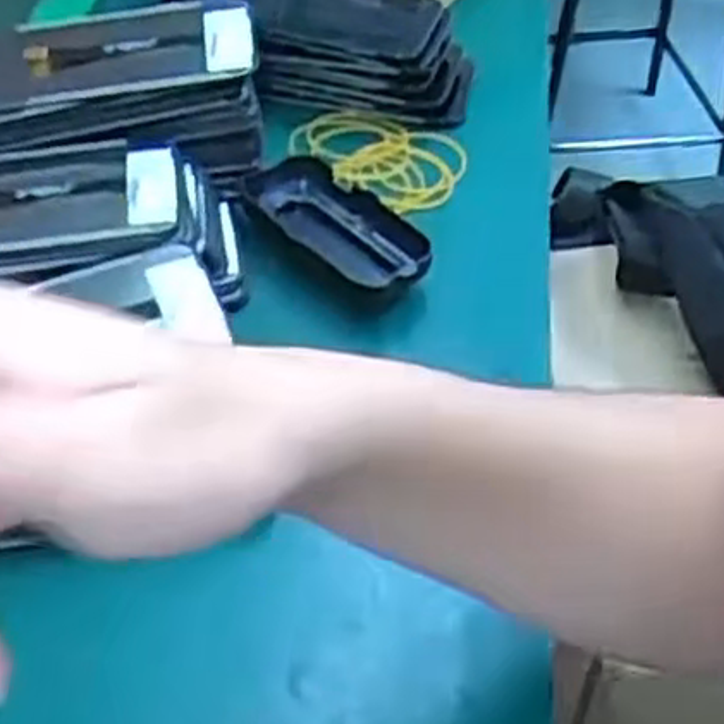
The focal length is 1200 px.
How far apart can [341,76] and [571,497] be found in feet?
1.359

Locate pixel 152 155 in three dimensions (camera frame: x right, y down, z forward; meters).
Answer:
(-0.104, -0.102, 0.587)

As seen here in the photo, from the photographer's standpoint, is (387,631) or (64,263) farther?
(64,263)

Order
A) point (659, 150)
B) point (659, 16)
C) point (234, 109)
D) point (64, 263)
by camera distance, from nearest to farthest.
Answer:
1. point (64, 263)
2. point (234, 109)
3. point (659, 150)
4. point (659, 16)

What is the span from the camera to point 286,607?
463 millimetres

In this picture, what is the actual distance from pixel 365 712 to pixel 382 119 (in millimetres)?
376

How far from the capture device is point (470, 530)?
34.1cm

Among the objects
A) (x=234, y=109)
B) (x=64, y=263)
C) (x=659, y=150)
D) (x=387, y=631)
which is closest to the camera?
(x=387, y=631)

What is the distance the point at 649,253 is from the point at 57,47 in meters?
0.345

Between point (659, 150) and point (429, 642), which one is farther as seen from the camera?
point (659, 150)

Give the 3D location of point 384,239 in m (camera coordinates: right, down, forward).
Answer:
(0.011, -0.063, 0.616)

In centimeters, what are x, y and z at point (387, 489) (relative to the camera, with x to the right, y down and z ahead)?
(0.7, 3.3, 32.0)

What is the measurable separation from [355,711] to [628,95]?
191.7cm

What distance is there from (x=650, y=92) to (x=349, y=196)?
68.28 inches

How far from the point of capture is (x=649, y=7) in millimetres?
2100

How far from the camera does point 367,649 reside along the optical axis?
46.6 centimetres

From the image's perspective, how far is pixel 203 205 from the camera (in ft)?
1.919

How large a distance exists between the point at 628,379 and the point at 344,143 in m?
0.212

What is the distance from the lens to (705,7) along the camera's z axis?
2086 millimetres

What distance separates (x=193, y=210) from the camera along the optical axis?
1.899 feet

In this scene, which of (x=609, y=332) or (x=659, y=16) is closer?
(x=609, y=332)

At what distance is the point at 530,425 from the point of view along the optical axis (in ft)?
1.163

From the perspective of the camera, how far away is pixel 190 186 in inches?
23.08
